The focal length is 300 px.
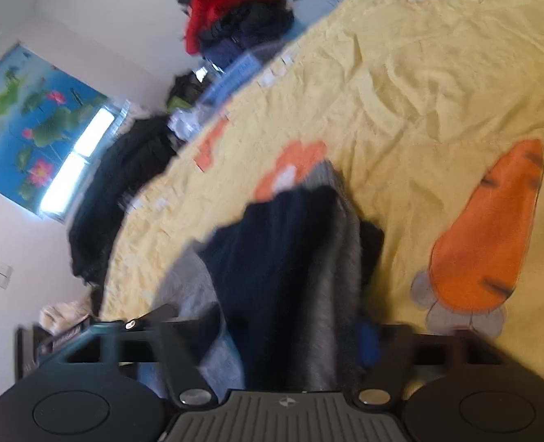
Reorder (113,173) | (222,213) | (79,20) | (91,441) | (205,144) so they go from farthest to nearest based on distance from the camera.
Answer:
1. (79,20)
2. (113,173)
3. (205,144)
4. (222,213)
5. (91,441)

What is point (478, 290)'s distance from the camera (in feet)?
0.329

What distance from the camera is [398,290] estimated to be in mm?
133

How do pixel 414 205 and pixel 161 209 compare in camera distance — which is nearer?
pixel 414 205

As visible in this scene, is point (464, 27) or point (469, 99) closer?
point (469, 99)

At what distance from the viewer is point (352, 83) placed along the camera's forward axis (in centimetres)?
26.7

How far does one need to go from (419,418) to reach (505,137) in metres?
0.140

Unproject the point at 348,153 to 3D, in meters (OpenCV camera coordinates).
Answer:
(0.057, -0.051, 0.220)

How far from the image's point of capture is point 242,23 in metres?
1.356

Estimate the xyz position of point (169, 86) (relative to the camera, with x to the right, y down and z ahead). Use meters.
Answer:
(-1.051, -1.369, 2.768)

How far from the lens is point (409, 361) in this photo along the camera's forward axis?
6.5 centimetres

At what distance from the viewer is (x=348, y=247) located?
13.2 centimetres

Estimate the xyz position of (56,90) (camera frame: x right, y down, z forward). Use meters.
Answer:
(-1.934, -1.182, 2.027)

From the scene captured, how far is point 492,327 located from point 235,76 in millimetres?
874

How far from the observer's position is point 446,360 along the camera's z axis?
0.213 feet

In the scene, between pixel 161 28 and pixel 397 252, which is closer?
pixel 397 252

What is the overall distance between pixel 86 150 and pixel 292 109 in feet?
8.108

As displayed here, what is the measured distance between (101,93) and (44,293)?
180.3 cm

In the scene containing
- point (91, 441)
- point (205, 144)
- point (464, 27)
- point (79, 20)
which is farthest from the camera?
point (79, 20)

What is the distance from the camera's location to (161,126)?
96.8cm

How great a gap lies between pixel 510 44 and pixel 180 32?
9.096ft

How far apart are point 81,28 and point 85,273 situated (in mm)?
2721

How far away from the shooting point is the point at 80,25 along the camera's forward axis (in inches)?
83.85
